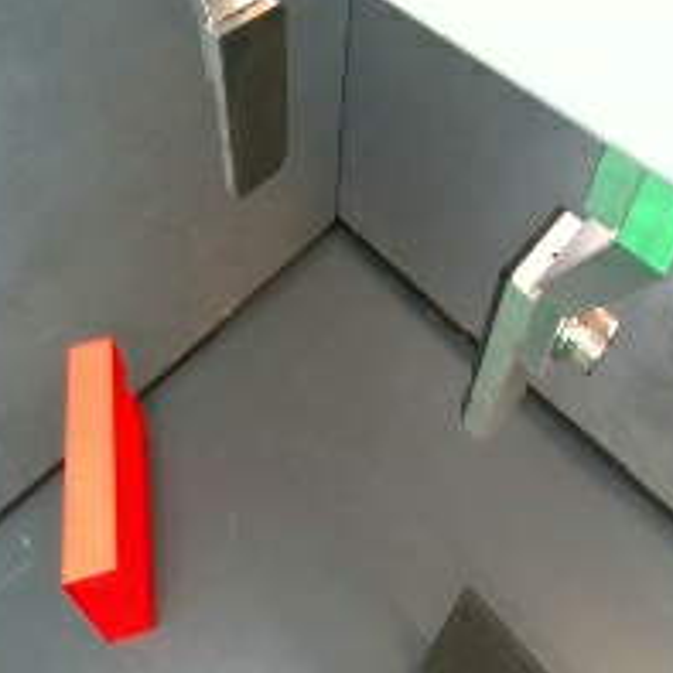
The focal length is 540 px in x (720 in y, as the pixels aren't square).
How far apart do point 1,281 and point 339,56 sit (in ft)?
0.857

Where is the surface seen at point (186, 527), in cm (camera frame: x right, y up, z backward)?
(-8.5, -8.1, -29.7)

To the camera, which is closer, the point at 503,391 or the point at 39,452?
the point at 503,391

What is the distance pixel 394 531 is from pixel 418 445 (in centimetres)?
4.6

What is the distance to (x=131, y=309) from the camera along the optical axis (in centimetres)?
33.1

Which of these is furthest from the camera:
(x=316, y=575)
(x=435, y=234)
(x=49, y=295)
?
(x=435, y=234)

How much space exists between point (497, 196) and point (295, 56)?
0.529ft

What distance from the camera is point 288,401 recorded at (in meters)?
0.341

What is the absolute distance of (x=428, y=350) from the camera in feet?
1.191

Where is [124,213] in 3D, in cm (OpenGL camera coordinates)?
(-13.0, 5.7, -32.9)

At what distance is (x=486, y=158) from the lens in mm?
358

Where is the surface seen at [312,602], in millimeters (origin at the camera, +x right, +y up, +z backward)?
(-13, -106, -278)

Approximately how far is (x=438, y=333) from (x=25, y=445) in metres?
0.263

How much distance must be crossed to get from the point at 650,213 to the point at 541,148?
27.5 centimetres

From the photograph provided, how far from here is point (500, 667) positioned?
0.235 metres

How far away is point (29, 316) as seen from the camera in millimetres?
300

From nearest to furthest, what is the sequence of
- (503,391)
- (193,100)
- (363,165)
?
1. (503,391)
2. (193,100)
3. (363,165)

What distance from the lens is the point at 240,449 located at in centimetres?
32.3

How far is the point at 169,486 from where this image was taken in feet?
1.015

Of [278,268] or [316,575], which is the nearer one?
[316,575]

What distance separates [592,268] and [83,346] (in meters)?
0.258

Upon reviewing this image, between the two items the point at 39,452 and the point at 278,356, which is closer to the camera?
the point at 39,452

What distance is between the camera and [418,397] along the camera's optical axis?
1.129 ft
